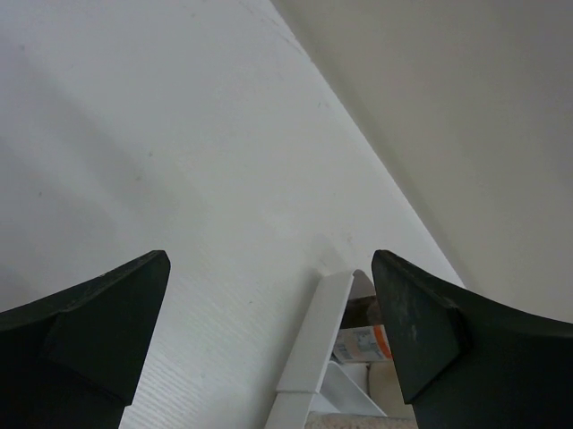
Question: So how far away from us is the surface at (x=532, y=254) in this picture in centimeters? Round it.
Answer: 63

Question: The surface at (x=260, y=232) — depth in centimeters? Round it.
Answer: 32

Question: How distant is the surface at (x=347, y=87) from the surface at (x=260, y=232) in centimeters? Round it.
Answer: 35

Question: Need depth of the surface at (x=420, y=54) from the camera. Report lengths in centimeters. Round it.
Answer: 49

